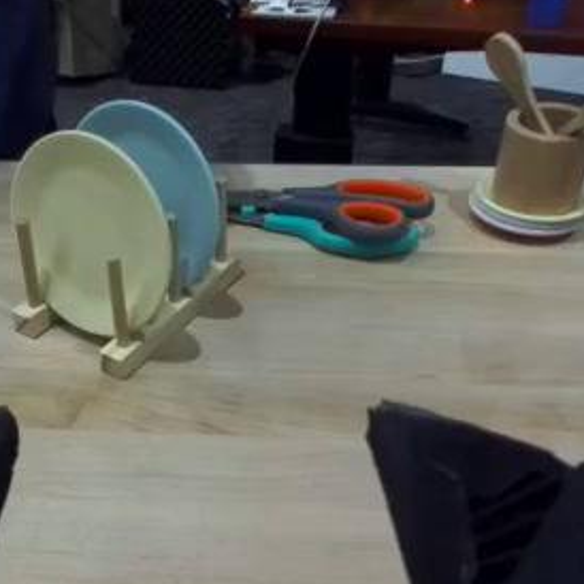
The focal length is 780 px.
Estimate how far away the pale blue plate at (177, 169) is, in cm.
43.2
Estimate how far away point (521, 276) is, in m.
0.508
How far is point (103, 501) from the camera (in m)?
0.369
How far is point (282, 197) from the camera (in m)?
0.556
